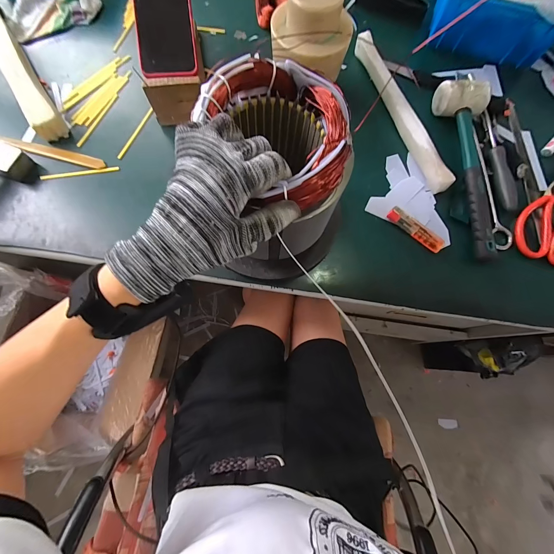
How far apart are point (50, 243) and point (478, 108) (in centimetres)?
65.2

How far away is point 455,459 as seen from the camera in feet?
3.216

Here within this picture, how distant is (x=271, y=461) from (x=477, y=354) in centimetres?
68.9

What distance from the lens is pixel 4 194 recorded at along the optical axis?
0.400 meters

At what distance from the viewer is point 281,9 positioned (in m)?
0.375

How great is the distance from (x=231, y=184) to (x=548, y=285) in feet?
1.524

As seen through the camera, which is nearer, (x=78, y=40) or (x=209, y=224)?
(x=209, y=224)

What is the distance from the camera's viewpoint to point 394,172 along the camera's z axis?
0.420m

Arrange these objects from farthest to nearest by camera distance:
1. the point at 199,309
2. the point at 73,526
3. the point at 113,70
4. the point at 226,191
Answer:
1. the point at 199,309
2. the point at 113,70
3. the point at 73,526
4. the point at 226,191

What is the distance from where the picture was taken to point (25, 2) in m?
0.486

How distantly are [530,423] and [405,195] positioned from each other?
1.160m

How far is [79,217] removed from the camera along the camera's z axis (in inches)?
15.35

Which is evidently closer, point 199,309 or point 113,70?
point 113,70

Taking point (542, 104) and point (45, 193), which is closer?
point (45, 193)

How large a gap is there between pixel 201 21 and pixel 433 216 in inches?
20.67

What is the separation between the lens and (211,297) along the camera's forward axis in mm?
1080

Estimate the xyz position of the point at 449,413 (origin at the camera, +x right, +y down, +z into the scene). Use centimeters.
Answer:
(63.4, 50.0, 101.0)

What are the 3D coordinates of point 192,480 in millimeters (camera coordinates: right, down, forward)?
(-112, 271, 367)

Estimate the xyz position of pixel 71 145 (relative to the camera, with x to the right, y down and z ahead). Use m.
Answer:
(-0.312, -0.200, 0.418)

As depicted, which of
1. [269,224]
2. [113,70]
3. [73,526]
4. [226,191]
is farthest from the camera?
[113,70]

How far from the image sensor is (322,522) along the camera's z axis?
22.2cm

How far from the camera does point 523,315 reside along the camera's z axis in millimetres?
386

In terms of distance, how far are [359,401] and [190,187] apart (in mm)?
470
